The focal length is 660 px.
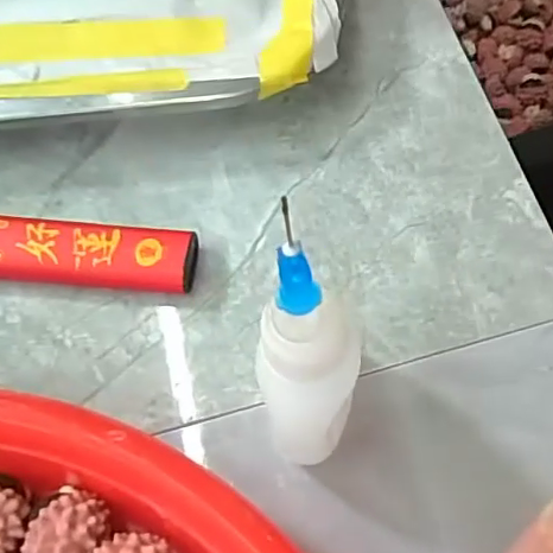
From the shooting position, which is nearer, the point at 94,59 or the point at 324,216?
the point at 324,216

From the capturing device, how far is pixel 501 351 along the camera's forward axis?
0.568ft

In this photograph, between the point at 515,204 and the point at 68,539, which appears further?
the point at 515,204

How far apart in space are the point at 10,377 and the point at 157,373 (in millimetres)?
41

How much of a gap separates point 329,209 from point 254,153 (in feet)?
0.10

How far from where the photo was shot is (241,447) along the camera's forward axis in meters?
0.17

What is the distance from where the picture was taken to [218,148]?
0.684 ft

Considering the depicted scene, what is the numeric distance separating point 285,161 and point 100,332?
0.07 metres

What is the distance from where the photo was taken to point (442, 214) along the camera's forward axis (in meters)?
0.19

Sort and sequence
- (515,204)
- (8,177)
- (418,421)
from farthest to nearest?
(8,177) → (515,204) → (418,421)

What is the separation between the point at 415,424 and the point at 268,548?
54 millimetres

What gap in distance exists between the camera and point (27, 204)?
20.7 cm

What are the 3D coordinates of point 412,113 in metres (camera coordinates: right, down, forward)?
(0.042, -0.051, 0.208)

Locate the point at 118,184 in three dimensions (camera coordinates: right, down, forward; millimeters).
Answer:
(-49, -28, 207)

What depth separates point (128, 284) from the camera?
0.606ft

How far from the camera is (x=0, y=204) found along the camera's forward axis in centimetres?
20.8

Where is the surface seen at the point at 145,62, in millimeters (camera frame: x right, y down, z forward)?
(-43, -70, 224)

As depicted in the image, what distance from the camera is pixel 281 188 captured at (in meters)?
0.20

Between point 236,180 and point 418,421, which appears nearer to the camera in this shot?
point 418,421

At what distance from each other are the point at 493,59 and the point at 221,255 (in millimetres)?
398

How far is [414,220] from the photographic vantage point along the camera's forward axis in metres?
0.19

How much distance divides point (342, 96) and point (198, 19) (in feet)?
0.19

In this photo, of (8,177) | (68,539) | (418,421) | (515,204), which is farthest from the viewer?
(8,177)
